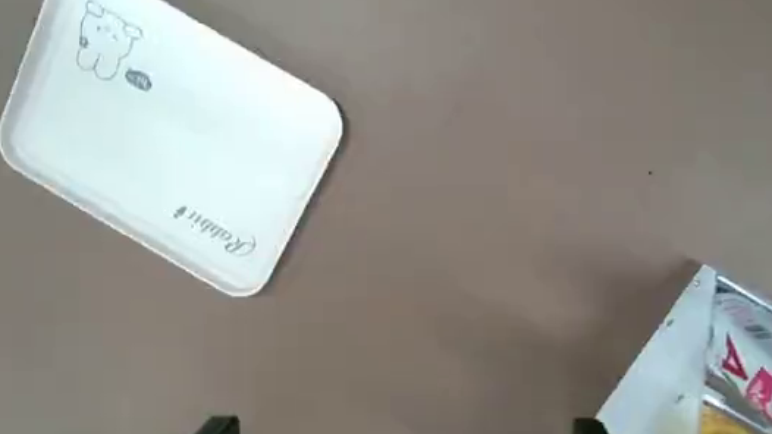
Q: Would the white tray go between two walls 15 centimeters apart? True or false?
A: false
